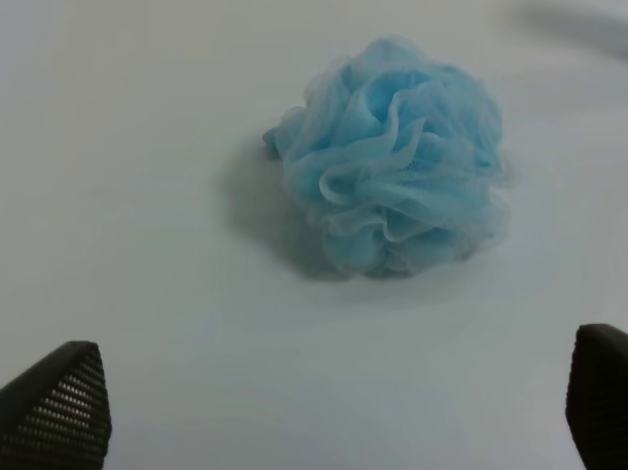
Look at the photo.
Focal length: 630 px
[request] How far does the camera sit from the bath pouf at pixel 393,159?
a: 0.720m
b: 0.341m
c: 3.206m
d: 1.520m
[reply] b: 0.341m
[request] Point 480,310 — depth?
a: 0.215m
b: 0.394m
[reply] b: 0.394m
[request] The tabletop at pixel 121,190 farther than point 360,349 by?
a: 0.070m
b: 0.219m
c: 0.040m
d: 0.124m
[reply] a: 0.070m
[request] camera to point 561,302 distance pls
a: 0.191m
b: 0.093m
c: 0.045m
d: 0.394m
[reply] d: 0.394m
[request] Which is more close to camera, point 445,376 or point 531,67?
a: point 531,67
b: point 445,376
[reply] b: point 445,376
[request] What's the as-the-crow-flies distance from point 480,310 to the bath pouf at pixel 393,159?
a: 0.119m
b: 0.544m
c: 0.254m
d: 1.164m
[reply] a: 0.119m
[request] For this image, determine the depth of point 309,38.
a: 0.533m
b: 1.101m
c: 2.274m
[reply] a: 0.533m
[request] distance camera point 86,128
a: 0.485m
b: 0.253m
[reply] a: 0.485m
